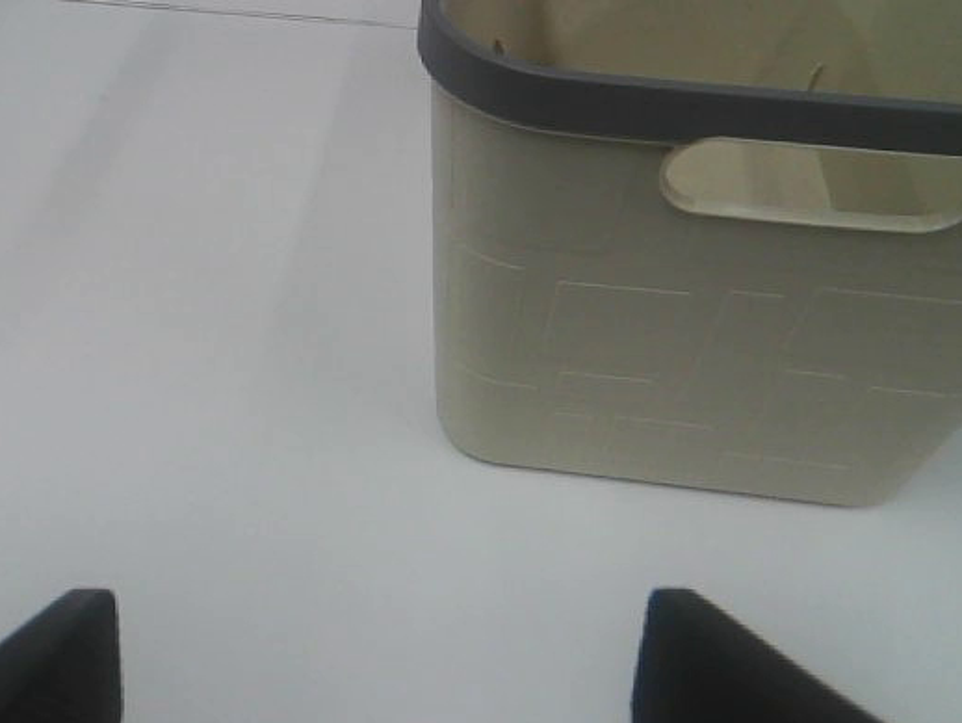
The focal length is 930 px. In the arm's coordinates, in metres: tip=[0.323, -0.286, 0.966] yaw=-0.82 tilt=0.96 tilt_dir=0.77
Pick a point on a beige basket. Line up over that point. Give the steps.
Beige basket: pixel (712, 355)
Spot straight below the gripper: below the picture
Offset right in the picture ≈ 0.125 m
Offset up in the picture ≈ 0.168 m
Picture right, in the arm's axes = (cos(yaw), sin(yaw)) = (cos(-0.82), sin(-0.82)) = (0.682, -0.731)
Picture up, in the arm's axes = (-sin(yaw), cos(yaw)) = (0.731, 0.682)
Move = offset right × picture right + offset up × picture up = 0.125 × (0.682, -0.731) + 0.168 × (0.731, 0.682) = (0.208, 0.023) m
New position = tip + move = (0.323, -0.286) + (0.208, 0.023) = (0.531, -0.263) m
Length of the move = √(0.208² + 0.023²) = 0.209 m
Lined up already (within 0.02 m)? 0.209 ≥ 0.02, so no
